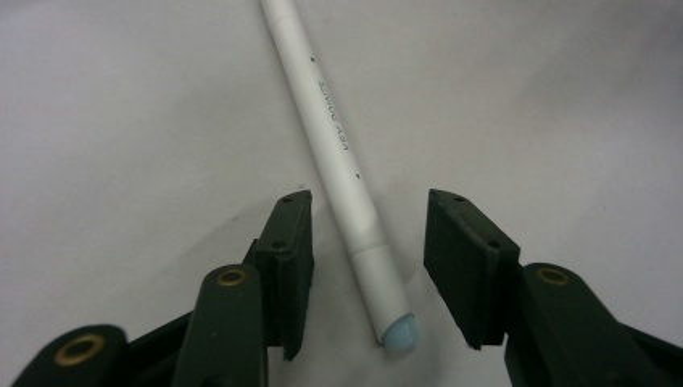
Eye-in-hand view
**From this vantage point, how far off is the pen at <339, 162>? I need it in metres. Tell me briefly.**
The pen at <339, 162> lies at roughly 0.112 metres from the camera.

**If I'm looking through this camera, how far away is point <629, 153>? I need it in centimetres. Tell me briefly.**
The z-distance from the camera to point <629, 153> is 14.3 centimetres.

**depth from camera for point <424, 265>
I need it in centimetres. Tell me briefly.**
From where the picture was taken, point <424, 265> is about 11.4 centimetres away.

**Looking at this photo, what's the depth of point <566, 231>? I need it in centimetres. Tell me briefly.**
Point <566, 231> sits 12.6 centimetres from the camera.

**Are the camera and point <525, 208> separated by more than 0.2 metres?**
No

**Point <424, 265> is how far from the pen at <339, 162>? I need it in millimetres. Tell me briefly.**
The estimated distance from point <424, 265> to the pen at <339, 162> is 43 millimetres.

